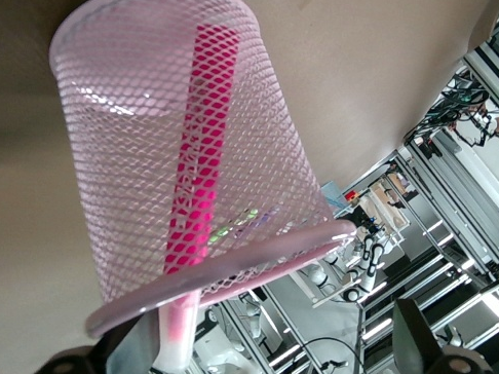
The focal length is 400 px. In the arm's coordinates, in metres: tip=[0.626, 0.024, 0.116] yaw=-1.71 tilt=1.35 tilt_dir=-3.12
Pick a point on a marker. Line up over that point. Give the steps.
Marker: pixel (202, 152)
Spot straight below the gripper: (259, 280)
Gap right in the picture: about 0.016 m (measured in the arm's xy plane; from this camera angle, the point appears left of the landing spot)
Gap up in the picture: about 0.050 m
Picture right, in the arm's axes = (cos(yaw), sin(yaw)) = (cos(-1.71), sin(-1.71)) = (-0.139, -0.990)
Picture up, in the arm's axes = (-sin(yaw), cos(yaw)) = (0.990, -0.139)
Move = gap right * picture right + gap up * picture up = 0.016 * (-0.139, -0.990) + 0.050 * (0.990, -0.139) = (0.047, -0.023) m
New position = tip + move = (0.626, 0.024) + (0.047, -0.023) = (0.673, 0.001) m
Length of the move = sqrt(0.047^2 + (-0.023)^2) = 0.052 m
Lined up before the move (within 0.02 m)? 0.052 >= 0.02, so no
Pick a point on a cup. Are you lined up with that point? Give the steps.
Cup: pixel (125, 101)
Spot straight below the gripper: (259, 280)
Gap right in the picture: about 0.005 m (measured in the arm's xy plane; from this camera angle, the point appears left of the landing spot)
Gap up in the picture: about 0.049 m
Picture right, in the arm's axes = (cos(yaw), sin(yaw)) = (cos(-1.71), sin(-1.71)) = (-0.139, -0.990)
Picture up, in the arm's axes = (-sin(yaw), cos(yaw)) = (0.990, -0.139)
Move = gap right * picture right + gap up * picture up = 0.005 * (-0.139, -0.990) + 0.049 * (0.990, -0.139) = (0.048, -0.012) m
New position = tip + move = (0.626, 0.024) + (0.048, -0.012) = (0.674, 0.012) m
Length of the move = sqrt(0.048^2 + (-0.012)^2) = 0.049 m
Lined up (within 0.02 m)? 0.049 >= 0.02, so no
